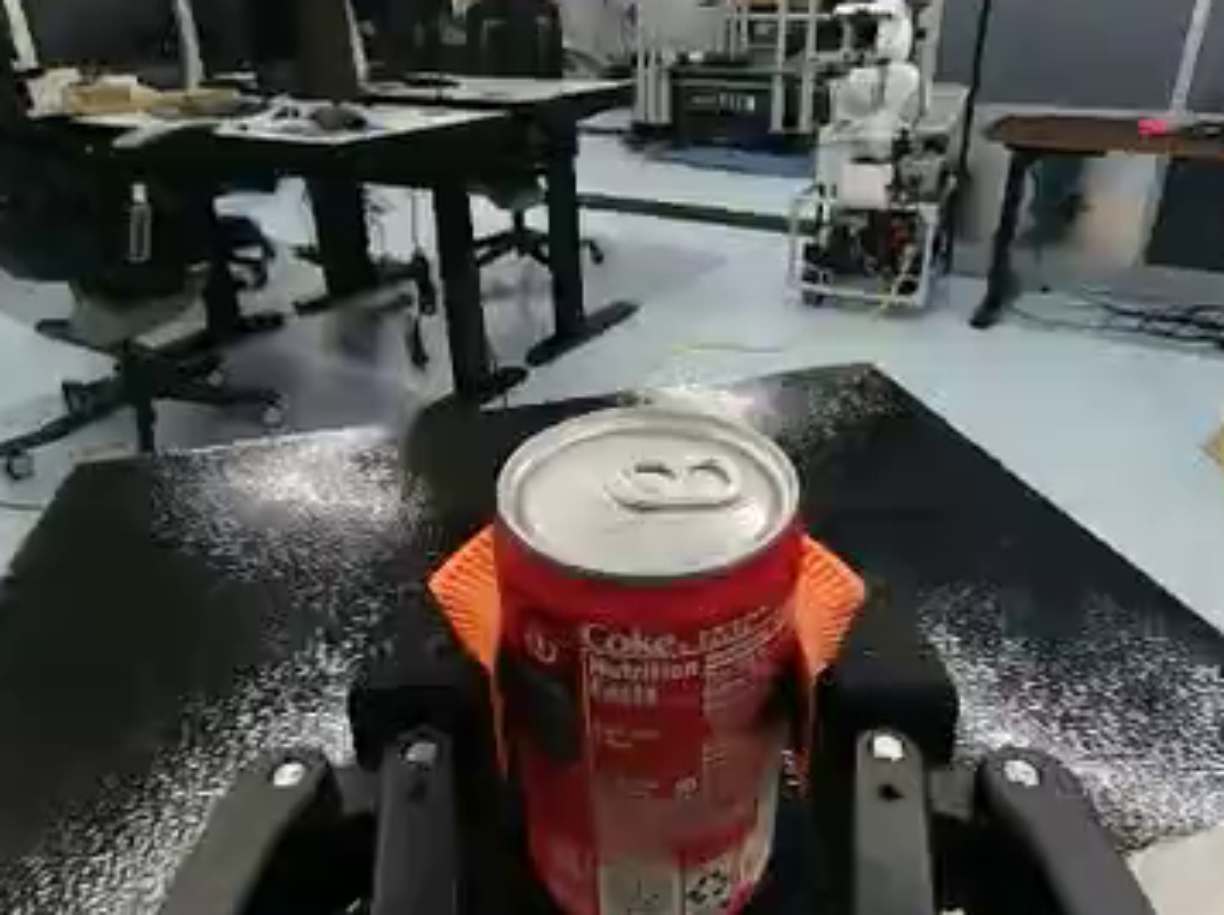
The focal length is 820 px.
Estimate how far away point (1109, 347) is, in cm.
269.1
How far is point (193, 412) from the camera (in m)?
2.31
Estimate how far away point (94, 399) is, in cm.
219.6
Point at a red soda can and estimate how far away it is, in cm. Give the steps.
Position in the image: (670, 783)
Opposite edges: (512, 675), (780, 675)
Span in the image = 780 - 512 = 268 px
True span: about 4.9 cm
Distance = focal length * true span / span in the image = 820 * 4.9 / 268 = 15.0 cm
